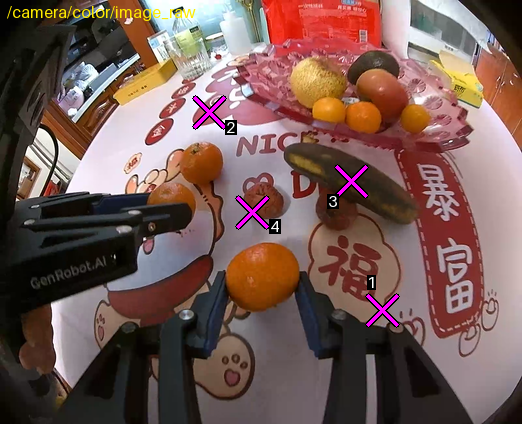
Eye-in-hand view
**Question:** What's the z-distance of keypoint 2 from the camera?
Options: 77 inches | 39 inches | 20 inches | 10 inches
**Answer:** 10 inches

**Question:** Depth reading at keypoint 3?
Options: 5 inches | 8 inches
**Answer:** 5 inches

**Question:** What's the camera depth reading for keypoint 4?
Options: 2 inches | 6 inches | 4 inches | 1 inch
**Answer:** 6 inches

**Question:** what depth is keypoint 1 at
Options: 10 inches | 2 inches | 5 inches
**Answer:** 5 inches

